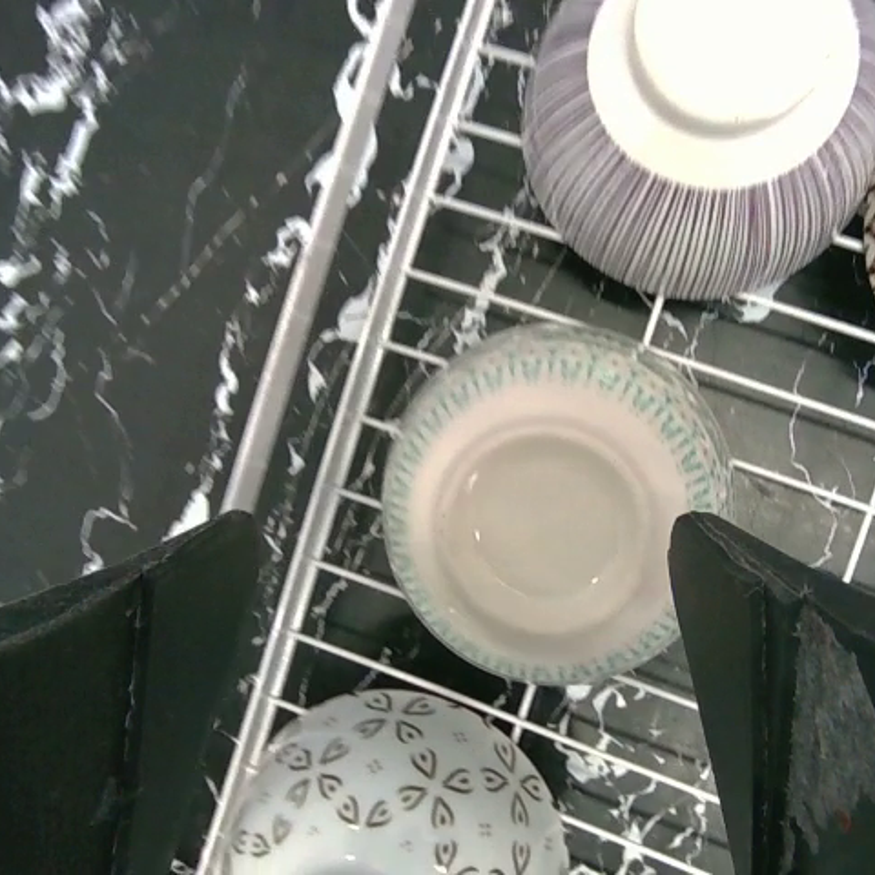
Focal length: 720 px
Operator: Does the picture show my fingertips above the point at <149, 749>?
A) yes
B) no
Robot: A
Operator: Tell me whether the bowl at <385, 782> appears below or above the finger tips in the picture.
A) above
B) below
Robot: B
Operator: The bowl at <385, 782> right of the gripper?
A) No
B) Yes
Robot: A
